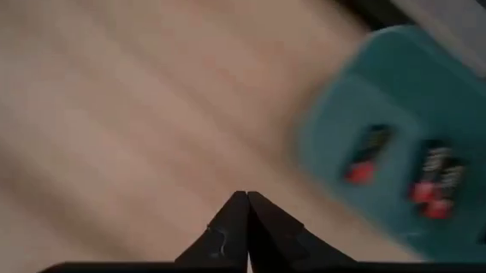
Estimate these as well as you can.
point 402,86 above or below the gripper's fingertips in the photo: Above.
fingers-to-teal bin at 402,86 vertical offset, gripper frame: Up: 3.2 cm.
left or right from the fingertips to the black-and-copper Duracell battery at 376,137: Right.
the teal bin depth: 20.3 cm.
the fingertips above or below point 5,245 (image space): Above.
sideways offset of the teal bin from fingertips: Right: 12.5 cm.
